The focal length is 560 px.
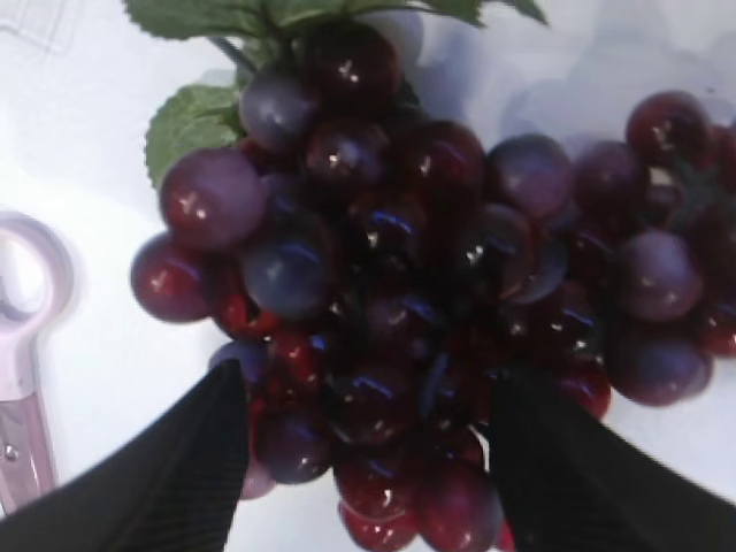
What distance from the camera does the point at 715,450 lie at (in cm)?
17.2

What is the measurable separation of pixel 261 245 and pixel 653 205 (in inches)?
3.50

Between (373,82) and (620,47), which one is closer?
(373,82)

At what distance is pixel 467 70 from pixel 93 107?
10.3 centimetres

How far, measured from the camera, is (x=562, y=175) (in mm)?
113

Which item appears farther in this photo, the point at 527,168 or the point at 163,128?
the point at 163,128

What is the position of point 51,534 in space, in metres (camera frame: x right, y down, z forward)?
(-0.035, 0.031, 0.062)

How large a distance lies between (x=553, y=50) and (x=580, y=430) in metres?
0.105

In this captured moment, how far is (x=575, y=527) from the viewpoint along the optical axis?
77 millimetres

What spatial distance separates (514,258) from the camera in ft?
0.348

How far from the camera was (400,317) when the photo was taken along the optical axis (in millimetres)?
103

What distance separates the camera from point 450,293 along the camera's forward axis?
0.109m

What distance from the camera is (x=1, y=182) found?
0.163 m

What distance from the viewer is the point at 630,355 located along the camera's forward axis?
12.2 cm

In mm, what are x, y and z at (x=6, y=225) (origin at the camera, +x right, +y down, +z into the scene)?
(-105, -8, 164)

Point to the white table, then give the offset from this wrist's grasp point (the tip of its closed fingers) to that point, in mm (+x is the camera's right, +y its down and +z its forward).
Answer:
(91, 114), offset (-76, -64, 37)

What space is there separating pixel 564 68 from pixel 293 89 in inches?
3.05

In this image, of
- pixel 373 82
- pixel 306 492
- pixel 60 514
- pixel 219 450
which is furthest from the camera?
pixel 306 492
